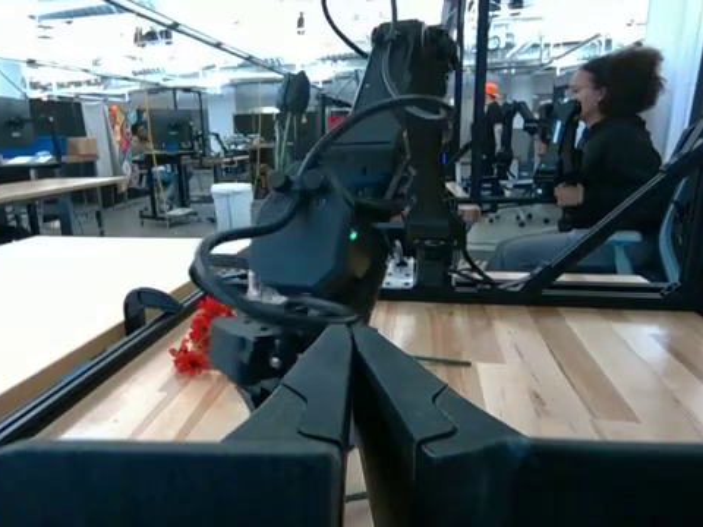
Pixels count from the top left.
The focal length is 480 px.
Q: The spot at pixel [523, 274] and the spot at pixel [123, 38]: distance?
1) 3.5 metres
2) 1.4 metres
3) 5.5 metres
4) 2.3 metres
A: 3
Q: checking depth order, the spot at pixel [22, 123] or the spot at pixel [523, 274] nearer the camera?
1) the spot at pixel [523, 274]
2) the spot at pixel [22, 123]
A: 1
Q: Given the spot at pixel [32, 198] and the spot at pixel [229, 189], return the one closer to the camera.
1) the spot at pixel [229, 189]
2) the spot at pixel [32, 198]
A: 2
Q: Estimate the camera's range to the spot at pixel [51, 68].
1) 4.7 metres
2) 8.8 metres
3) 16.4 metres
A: 1
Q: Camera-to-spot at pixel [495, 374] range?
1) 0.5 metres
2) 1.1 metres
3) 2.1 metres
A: 1
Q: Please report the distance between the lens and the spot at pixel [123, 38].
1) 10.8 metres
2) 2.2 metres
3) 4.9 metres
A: 3
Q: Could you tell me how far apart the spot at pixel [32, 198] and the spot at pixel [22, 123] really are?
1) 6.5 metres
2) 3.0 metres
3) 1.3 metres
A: 3
